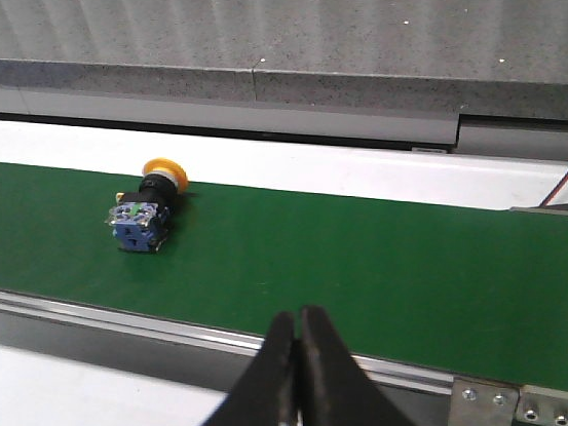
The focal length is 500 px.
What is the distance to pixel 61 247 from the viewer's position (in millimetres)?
398

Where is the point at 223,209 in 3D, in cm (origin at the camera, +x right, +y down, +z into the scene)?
(-4.9, -0.3, 41.2)

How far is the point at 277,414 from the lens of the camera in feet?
0.241

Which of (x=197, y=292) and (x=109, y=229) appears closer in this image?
(x=197, y=292)

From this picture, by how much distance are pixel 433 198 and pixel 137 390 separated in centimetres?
32.2

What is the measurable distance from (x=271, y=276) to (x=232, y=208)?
85 mm

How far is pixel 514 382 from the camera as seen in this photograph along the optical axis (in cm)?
26.9

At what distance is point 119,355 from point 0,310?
0.299 feet

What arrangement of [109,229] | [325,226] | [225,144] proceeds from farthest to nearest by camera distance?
[225,144] > [109,229] > [325,226]

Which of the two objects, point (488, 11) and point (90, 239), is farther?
point (488, 11)

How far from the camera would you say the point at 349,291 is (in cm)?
33.1

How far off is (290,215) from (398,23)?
36.7 centimetres

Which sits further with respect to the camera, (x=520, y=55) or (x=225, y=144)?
(x=225, y=144)

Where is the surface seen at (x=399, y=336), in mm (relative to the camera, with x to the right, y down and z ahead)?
(68, 73, 300)

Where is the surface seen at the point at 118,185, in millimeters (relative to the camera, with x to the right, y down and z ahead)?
(-148, -25, 458)

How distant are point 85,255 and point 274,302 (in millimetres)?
157

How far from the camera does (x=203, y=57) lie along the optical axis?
607 millimetres

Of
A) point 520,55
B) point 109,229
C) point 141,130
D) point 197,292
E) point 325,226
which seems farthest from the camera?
point 141,130

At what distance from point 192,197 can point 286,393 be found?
360mm

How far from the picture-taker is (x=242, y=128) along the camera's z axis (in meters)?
0.633

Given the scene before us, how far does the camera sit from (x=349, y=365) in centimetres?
8.6

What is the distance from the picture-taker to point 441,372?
0.918 feet

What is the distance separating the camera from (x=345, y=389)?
79mm
